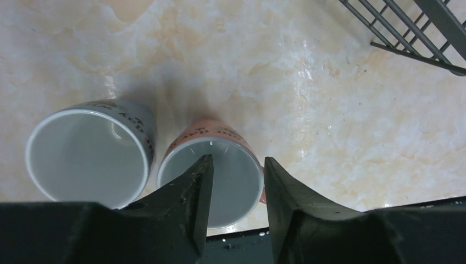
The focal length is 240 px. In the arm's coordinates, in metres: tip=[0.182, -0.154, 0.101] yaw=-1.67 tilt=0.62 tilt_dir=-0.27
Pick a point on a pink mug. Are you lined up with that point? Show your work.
Pink mug: at (209, 137)
Where the gripper would land if lowered straight down: (225, 128)
Error right in the image: about -0.017 m
Error up in the image: about 0.017 m, ignoring height (the point only appears below the landing spot because of the viewpoint)
Image right, in the arm's axes = (cos(yaw), sin(yaw)) = (cos(-1.67), sin(-1.67)) = (-0.099, -0.995)
Image up, in the arm's axes = (-sin(yaw), cos(yaw)) = (0.995, -0.099)
Move = error right * image right + error up * image up = -0.017 * (-0.099, -0.995) + 0.017 * (0.995, -0.099) = (0.019, 0.015) m
Target = tip + move = (0.182, -0.154) + (0.019, 0.015) = (0.201, -0.139) m
Length of the move = sqrt(0.019^2 + 0.015^2) = 0.024 m
Lined up (within 0.02 m)? 0.024 >= 0.02, so no
